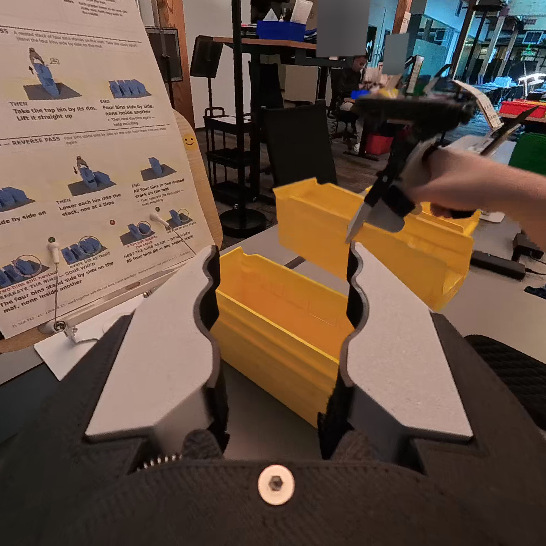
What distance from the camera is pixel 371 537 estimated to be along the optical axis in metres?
0.04

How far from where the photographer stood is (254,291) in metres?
0.50

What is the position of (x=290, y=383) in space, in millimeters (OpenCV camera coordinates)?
(23, 140, 390)

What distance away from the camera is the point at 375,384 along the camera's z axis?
0.229ft

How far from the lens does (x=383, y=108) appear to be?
14.05 inches

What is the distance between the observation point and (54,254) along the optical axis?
1.152ft

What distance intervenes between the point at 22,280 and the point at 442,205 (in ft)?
1.52

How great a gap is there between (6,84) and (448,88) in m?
4.61

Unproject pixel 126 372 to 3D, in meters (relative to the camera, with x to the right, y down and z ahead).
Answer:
(-0.035, 0.024, 0.075)

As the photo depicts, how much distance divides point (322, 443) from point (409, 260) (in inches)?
10.00

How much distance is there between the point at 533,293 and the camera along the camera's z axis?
0.72 meters

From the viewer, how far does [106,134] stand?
385mm

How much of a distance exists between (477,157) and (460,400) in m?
0.35

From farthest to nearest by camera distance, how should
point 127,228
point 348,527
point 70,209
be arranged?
point 127,228 → point 70,209 → point 348,527

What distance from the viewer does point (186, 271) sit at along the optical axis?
114 millimetres

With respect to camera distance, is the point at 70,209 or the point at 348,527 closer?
the point at 348,527

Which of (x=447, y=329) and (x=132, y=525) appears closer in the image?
(x=132, y=525)

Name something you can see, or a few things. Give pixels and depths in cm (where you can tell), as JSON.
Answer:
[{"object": "grey table", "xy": [536, 353], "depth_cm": 53.3}, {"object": "cable", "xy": [542, 262]}]
